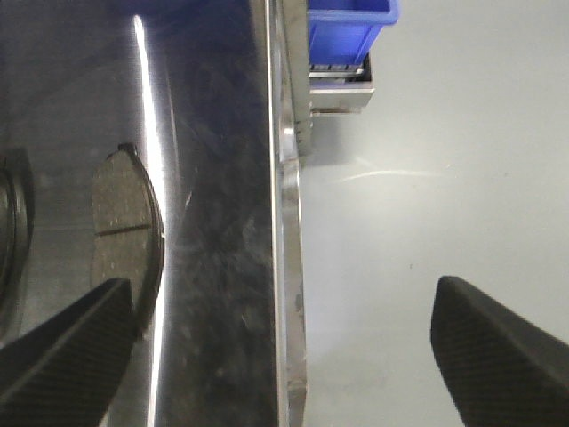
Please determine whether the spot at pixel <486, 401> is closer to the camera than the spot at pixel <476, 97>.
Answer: Yes
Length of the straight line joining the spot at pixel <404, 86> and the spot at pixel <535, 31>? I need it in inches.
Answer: 16.2 inches
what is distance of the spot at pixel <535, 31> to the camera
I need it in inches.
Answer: 48.3 inches
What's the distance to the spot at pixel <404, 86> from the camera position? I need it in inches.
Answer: 46.1 inches
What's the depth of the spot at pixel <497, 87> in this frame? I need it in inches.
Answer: 46.4 inches
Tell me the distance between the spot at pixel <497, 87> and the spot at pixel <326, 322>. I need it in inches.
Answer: 29.8 inches
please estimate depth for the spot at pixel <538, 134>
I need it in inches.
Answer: 44.7 inches
